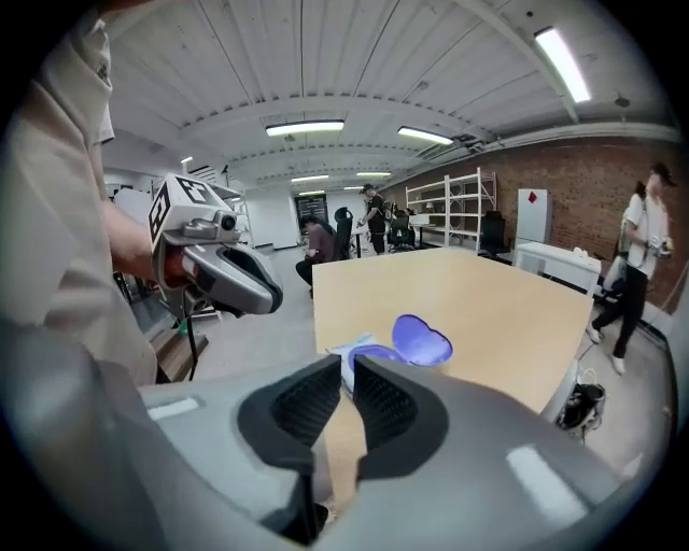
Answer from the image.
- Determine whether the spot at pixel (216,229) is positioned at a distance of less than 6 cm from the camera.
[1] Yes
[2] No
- 2
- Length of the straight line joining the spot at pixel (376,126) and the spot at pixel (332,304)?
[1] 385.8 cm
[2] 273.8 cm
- 1
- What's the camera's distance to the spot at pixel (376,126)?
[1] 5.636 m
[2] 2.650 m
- 2
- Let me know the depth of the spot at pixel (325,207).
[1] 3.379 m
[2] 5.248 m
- 2
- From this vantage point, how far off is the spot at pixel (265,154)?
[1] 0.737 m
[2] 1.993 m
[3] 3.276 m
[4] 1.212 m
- 3
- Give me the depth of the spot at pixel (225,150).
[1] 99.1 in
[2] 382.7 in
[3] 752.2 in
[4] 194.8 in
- 1
